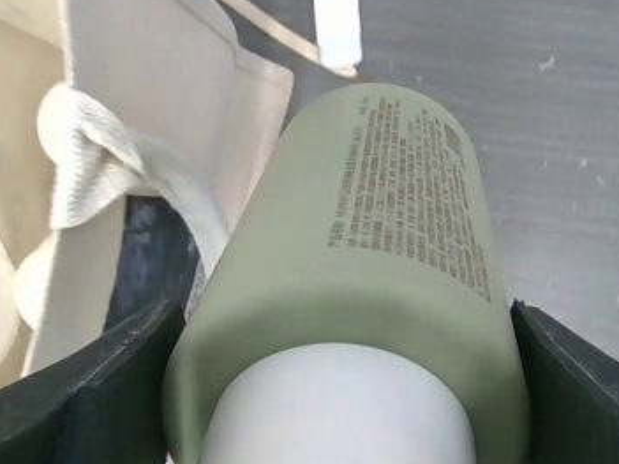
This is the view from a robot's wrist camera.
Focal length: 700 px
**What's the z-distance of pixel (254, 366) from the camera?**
Close to 4.5 inches.

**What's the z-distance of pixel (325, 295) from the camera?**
Close to 4.5 inches.

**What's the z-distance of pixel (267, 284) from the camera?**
Close to 4.7 inches.

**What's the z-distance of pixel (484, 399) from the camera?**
Close to 4.6 inches.

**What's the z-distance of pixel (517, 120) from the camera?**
Close to 18.3 inches.

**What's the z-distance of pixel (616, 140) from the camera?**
Close to 18.1 inches.

